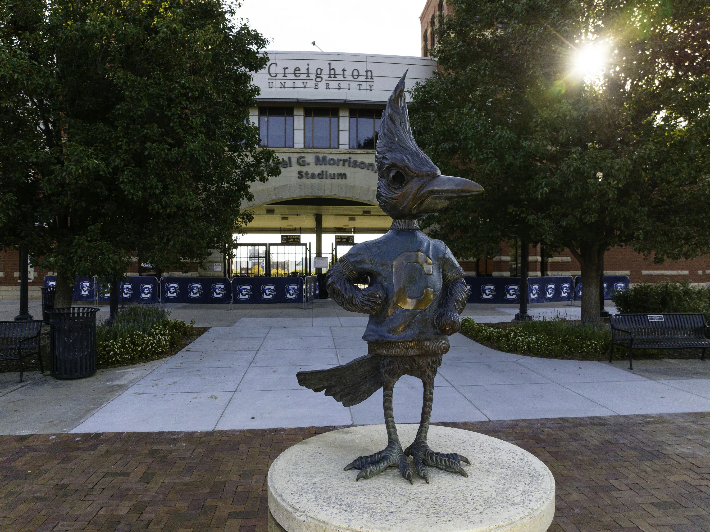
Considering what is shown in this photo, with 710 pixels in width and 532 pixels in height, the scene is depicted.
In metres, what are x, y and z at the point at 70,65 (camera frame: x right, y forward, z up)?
(-4.68, 7.83, 3.31)

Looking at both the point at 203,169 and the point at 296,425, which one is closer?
the point at 296,425

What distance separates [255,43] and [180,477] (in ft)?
30.9

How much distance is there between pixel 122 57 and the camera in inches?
311

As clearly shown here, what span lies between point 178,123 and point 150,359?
170 inches

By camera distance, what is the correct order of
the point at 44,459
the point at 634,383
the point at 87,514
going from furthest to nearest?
the point at 634,383, the point at 44,459, the point at 87,514

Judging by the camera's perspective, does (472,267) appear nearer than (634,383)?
No

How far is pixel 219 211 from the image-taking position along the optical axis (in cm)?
1010

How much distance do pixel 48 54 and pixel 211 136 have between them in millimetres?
2895

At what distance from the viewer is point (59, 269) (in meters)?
7.83

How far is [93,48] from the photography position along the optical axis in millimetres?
7528

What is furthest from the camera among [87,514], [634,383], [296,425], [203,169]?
[203,169]

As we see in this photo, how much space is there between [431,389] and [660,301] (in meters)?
9.88

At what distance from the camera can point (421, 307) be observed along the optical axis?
3182mm

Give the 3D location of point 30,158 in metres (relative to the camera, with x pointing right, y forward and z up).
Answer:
(-4.99, 7.32, 1.66)

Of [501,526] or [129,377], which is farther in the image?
[129,377]

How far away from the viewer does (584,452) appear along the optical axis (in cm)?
468

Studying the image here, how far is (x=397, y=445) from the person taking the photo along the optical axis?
3264mm

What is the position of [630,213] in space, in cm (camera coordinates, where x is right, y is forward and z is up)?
(477, 826, 90)

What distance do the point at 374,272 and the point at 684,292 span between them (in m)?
10.7

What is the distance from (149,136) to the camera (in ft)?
25.9

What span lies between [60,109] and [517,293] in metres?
16.4

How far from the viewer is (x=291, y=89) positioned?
20547 millimetres
